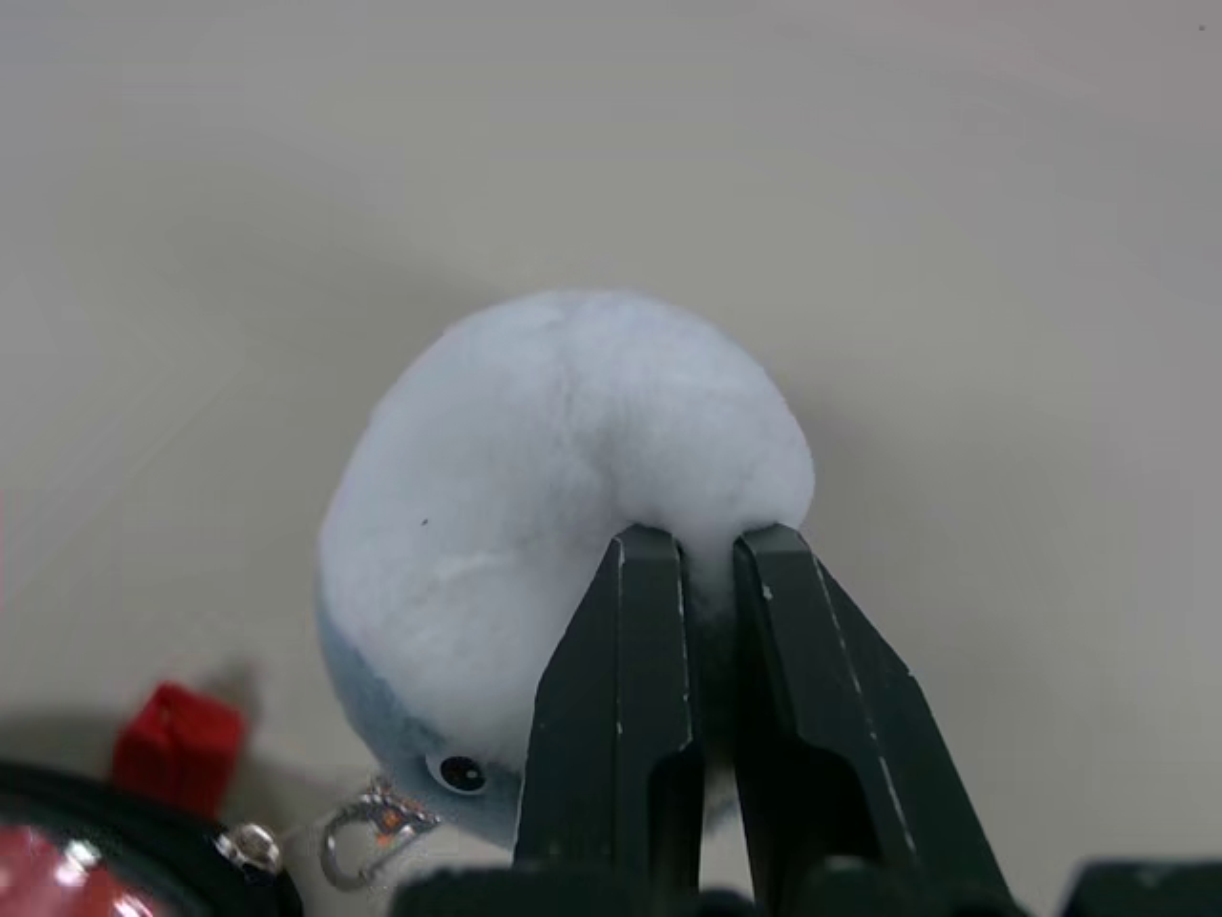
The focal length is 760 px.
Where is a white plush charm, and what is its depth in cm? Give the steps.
Location: (566, 419)
Endpoints: (348, 712), (732, 342)
Apparent size = √((732 − 348)² + (712 − 342)²) = 533 px
Actual size ≈ 7.3 cm
Distance from the camera = focal length × actual size / apparent size = 760 × 7.3 / 533 = 10.4 cm
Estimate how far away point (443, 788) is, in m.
0.10
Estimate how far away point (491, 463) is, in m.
0.10
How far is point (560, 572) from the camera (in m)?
0.10
